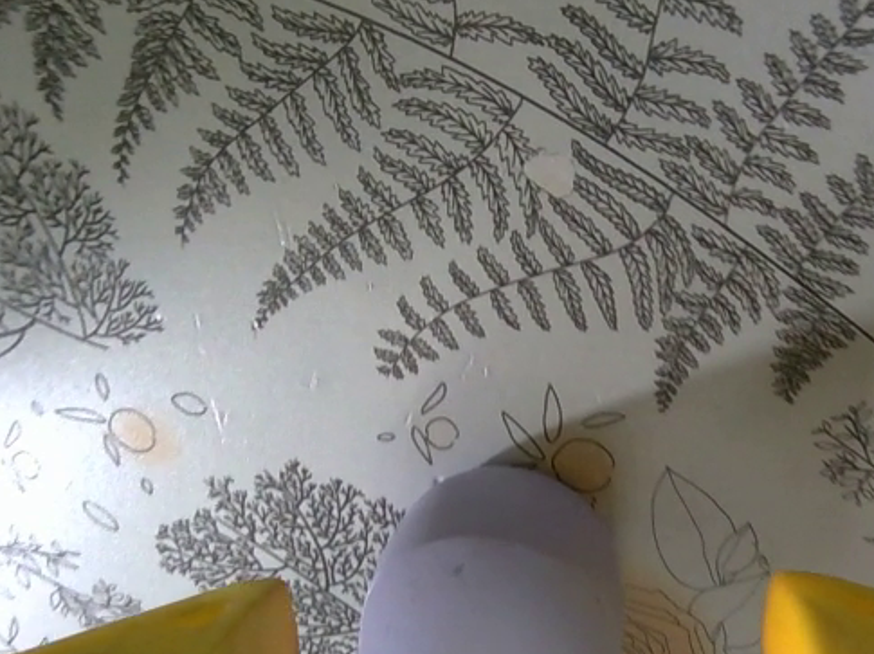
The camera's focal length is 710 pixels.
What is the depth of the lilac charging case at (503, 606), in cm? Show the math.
Actual size ≈ 4.0 cm
Edge pixels: (364, 606), (622, 606)
Size in pixels = 622 − 364 = 258 px
Depth = focal length × actual size ÷ size in pixels = 710 × 4.0 ÷ 258 = 11.0 cm
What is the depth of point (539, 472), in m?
0.12
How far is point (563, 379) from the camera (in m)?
0.11
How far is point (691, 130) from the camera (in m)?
0.10
